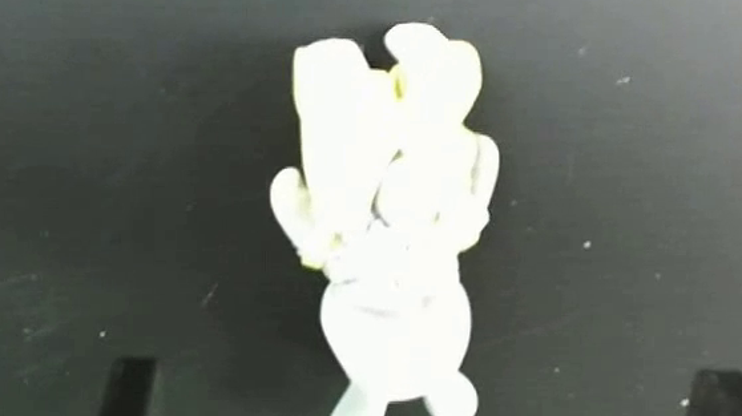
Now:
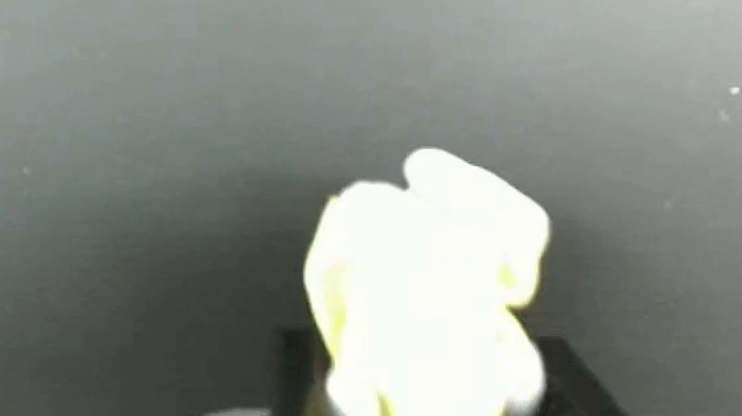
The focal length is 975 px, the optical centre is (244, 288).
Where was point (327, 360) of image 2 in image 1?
moved
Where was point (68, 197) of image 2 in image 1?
out of view
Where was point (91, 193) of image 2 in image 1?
out of view
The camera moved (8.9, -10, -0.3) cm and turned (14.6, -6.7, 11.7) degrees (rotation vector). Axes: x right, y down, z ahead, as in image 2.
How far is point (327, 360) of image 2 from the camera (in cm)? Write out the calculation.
In image 1: it moved, so can't triangulate
Depth: about 15.6 cm
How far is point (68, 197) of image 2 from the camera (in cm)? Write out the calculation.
In image 1: out of view, so can't triangulate
Depth: about 19.2 cm
